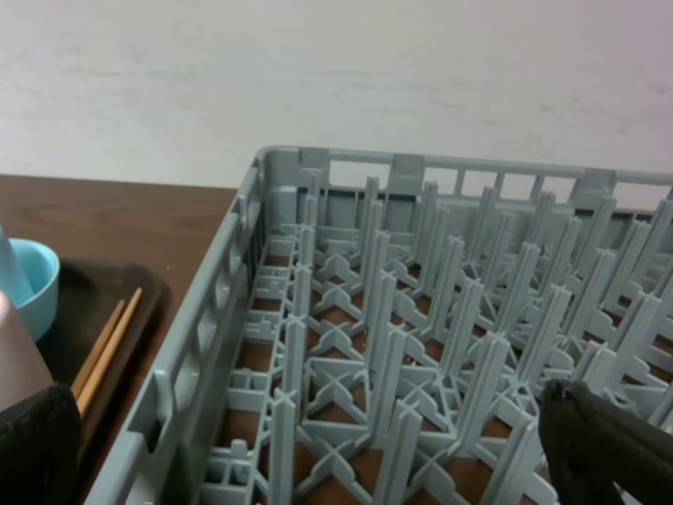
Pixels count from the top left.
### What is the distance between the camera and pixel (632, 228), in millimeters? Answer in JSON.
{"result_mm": 418}

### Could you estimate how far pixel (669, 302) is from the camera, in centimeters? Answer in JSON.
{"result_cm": 37.8}

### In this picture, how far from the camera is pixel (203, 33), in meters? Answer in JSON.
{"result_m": 0.509}

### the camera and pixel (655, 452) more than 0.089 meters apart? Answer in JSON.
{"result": false}

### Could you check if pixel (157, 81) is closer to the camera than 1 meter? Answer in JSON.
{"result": true}

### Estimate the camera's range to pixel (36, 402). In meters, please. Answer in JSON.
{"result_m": 0.075}

